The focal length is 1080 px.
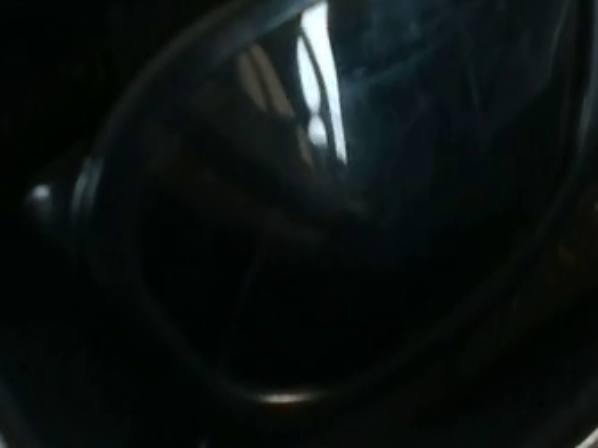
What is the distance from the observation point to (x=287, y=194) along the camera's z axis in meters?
0.096

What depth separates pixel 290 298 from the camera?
0.098 m

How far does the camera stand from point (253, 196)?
0.094 metres

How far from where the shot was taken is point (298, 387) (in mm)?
98
